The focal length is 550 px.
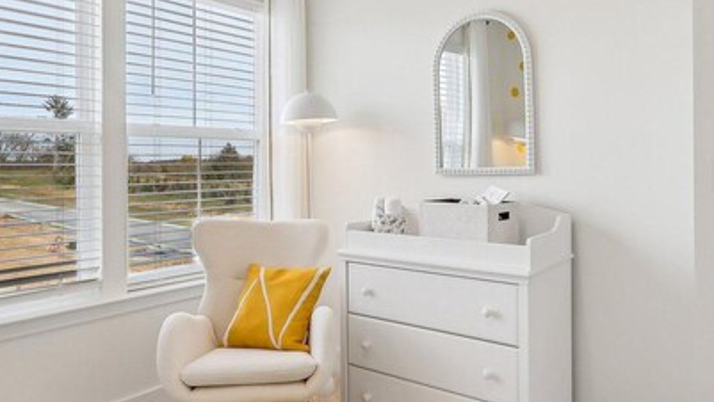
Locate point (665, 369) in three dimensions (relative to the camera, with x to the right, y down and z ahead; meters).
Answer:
(1.20, 0.65, 2.18)

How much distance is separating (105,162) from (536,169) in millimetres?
1940

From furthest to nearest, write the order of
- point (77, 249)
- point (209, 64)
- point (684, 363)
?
point (209, 64) → point (77, 249) → point (684, 363)

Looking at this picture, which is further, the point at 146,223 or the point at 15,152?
the point at 146,223

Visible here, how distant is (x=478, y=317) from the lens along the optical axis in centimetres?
212

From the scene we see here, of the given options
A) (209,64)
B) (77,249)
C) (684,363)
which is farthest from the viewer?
(209,64)

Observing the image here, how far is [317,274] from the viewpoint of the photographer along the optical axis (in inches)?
97.8

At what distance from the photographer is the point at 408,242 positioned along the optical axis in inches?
92.0

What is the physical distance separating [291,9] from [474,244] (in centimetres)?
184

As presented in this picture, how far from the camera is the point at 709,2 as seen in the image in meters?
1.99

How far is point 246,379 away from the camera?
2.16 metres

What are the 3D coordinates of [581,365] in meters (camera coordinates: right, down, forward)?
(0.96, 0.70, 2.39)

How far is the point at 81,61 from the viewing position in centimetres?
244

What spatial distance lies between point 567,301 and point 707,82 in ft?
3.36

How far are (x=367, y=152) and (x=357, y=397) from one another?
1.29m

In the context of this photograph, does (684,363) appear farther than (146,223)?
No

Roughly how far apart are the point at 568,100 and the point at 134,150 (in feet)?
6.63

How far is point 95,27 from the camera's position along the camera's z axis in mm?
2461

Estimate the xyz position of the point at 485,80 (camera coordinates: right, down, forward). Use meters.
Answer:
(0.62, -0.58, 2.59)

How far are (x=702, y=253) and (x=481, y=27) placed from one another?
1350 mm

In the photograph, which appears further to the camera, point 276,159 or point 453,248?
point 276,159

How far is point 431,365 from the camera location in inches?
88.5

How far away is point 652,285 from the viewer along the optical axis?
218cm
